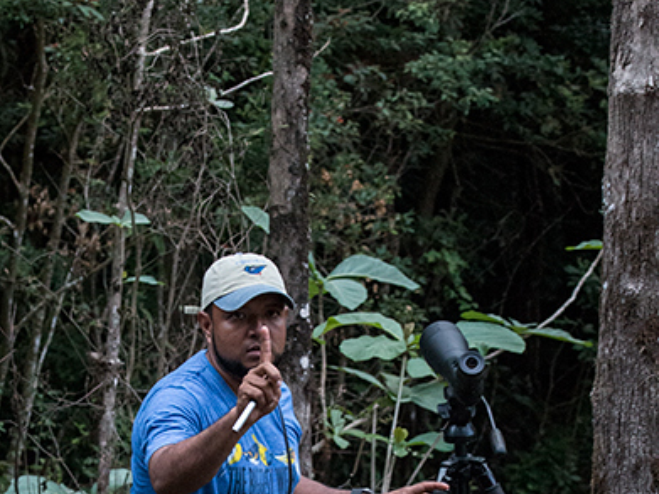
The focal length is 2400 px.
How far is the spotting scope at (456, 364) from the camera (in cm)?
603.1
